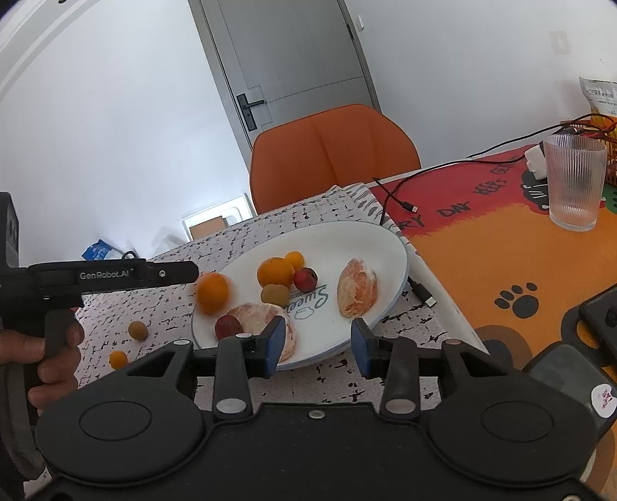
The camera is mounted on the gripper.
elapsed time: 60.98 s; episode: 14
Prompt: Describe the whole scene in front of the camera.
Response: A white oval bowl holding various round fruits and two pinkish-brown, potato-like items sits on a table with a speckled cloth, with two more small round items lying to its left. Black gripper parts fill the bottom of the view, and a hand holds a black handle-like device at the left. An orange chair, a grey door, a colourful mat with paw prints and a clear ribbed cup are also visible.

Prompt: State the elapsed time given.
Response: The elapsed time is 60.98 s.

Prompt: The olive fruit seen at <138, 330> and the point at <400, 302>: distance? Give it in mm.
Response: Approximately 308 mm

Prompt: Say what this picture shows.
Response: It shows a black gripper in front of a white oval bowl of fruit on a table, with a hand holding another black device at the left.

